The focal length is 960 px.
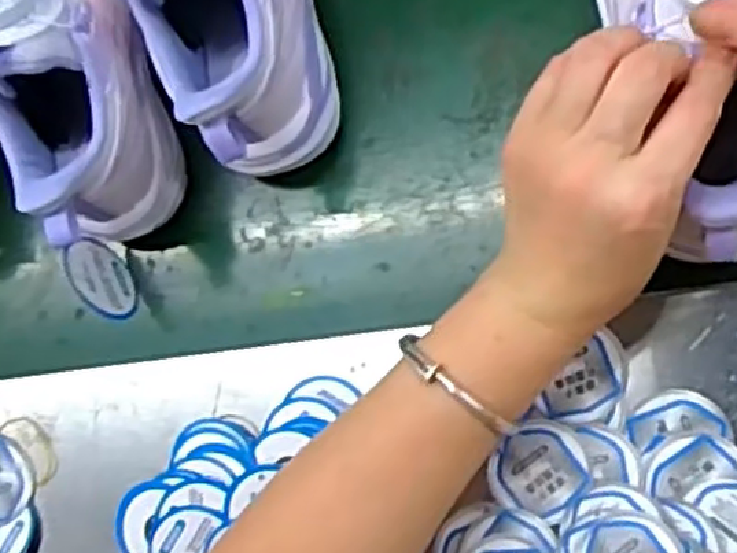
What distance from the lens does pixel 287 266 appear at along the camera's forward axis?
0.520m

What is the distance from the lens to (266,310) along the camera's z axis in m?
0.517

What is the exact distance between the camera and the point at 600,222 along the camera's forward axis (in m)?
0.346

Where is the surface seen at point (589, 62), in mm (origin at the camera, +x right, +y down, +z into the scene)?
(81, -77, 350)

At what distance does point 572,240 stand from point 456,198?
14.7 cm

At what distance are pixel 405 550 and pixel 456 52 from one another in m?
0.258

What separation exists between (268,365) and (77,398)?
10.6cm

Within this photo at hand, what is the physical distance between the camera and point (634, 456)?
0.422m

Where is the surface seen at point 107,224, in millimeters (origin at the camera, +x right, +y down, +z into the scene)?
(-131, -25, 508)

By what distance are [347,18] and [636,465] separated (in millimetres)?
279

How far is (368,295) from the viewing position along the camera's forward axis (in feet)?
1.637

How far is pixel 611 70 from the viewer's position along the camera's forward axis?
1.142 ft

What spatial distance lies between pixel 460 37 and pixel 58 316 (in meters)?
0.271

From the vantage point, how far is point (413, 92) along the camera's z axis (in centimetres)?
51.0

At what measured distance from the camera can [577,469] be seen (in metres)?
0.429

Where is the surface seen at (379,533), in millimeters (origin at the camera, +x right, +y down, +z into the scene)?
(6, 105, 385)

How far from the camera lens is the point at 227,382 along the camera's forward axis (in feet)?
1.623
